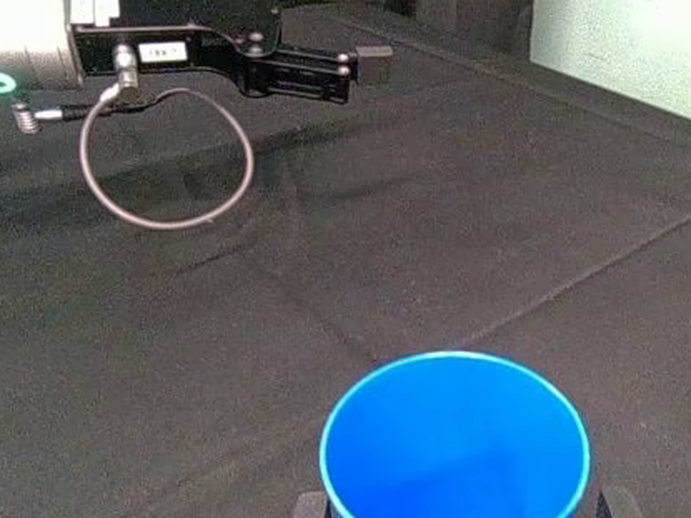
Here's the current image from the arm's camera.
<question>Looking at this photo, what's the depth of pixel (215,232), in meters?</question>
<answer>0.40 meters</answer>
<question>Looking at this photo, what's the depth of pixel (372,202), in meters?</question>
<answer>0.42 meters</answer>
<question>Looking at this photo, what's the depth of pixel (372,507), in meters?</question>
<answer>0.19 meters</answer>
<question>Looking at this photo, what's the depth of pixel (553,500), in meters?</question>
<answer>0.17 meters</answer>
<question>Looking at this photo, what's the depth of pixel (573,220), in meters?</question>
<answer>0.38 meters</answer>
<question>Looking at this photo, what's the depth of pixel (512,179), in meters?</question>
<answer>0.43 meters</answer>
